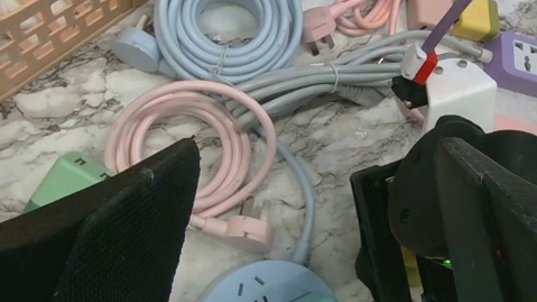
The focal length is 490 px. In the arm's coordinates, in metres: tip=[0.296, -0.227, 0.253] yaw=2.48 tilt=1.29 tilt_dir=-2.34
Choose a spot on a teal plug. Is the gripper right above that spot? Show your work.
Teal plug: pixel (76, 171)
Where the gripper would land: (215, 229)
Error right in the image ≈ -0.091 m
Error up in the image ≈ 0.028 m
Image right, in the arm's axes = (cos(yaw), sin(yaw)) = (cos(2.48), sin(2.48)) = (-0.789, 0.614)
Image up, in the arm's axes = (-sin(yaw), cos(yaw)) = (-0.614, -0.789)
Move = error right · image right + error up · image up = -0.091 · (-0.789, 0.614) + 0.028 · (-0.614, -0.789) = (0.055, -0.078) m
Goal = tip + move = (0.296, -0.227) + (0.055, -0.078) = (0.351, -0.305) m
Length of the move = √(0.055² + (-0.078)²) = 0.095 m
Lined up (within 0.02 m)? 0.095 ≥ 0.02, so no
